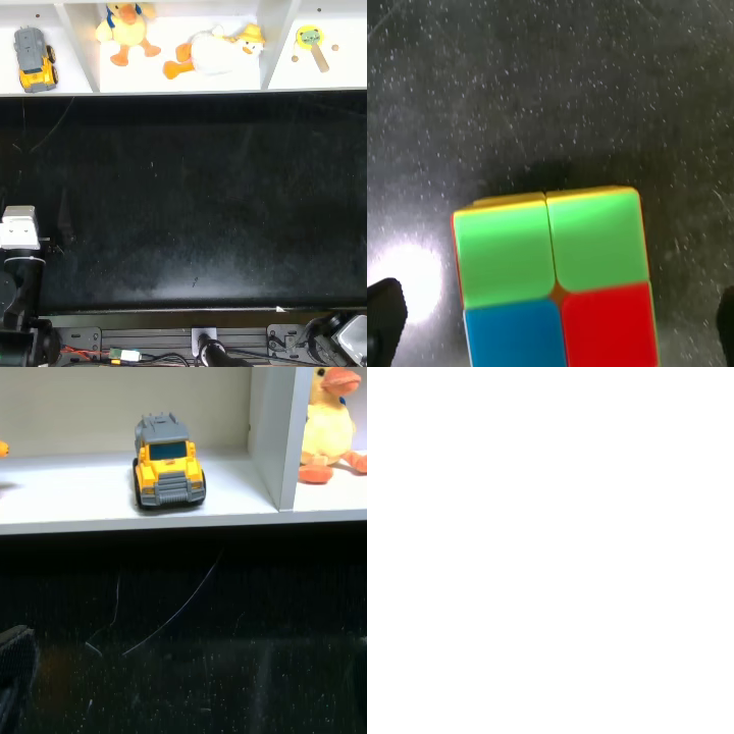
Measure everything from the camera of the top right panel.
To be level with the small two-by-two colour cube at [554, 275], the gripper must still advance 0.005 m.
